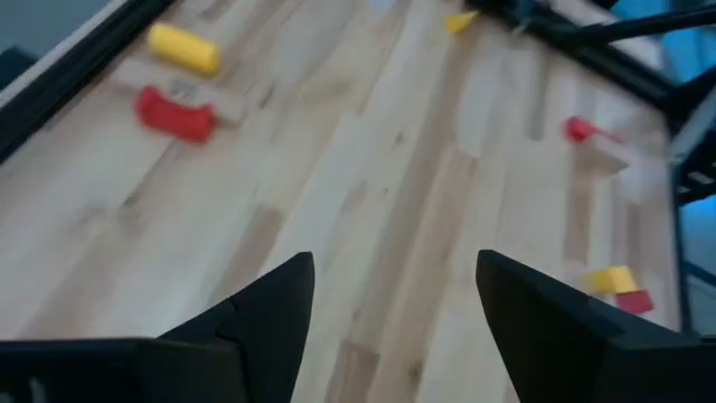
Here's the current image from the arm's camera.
A curtain is lowered over the photo from its top edge. Which of the red block at <187, 122> or the yellow cylinder at <177, 45> gets covered first?
the yellow cylinder
If the camera were level and pointing due south, would the yellow cylinder at <177, 45> be toward the west or east?
east
